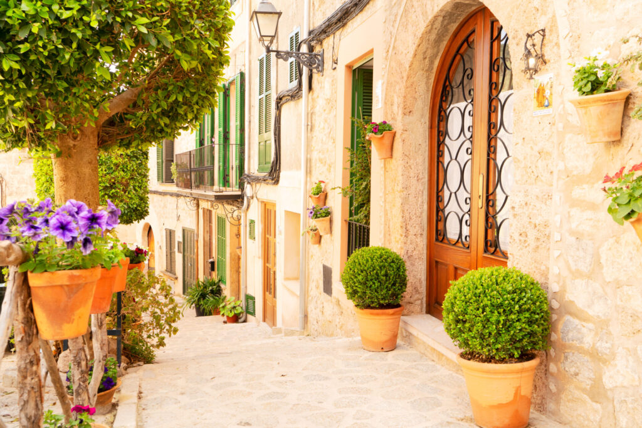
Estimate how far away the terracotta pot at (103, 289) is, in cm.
322.3
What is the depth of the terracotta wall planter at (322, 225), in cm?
748.8
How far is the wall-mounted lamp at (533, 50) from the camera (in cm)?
344.5
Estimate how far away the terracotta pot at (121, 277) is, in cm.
392.2
